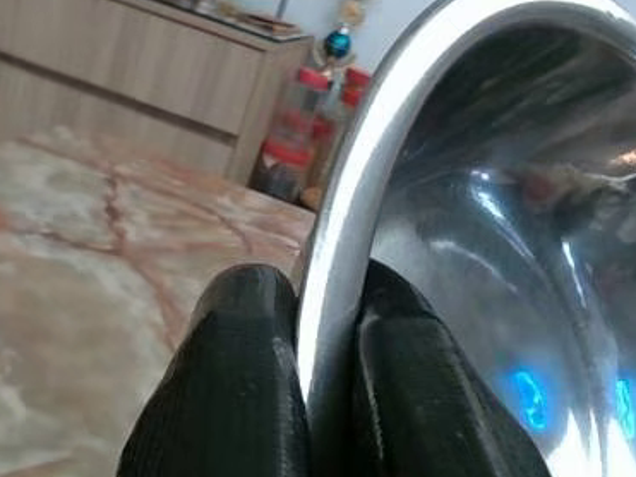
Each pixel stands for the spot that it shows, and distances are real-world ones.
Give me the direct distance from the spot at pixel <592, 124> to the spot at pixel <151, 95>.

Somewhere around 111.4 cm.

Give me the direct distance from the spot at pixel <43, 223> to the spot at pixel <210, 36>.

Somewhere around 63.5 cm.

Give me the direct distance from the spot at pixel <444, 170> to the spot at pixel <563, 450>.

Somewhere around 7.8 cm.

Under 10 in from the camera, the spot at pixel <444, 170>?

yes

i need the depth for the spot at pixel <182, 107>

119.1 cm or so.

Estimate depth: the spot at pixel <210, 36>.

Approximately 114.7 cm.

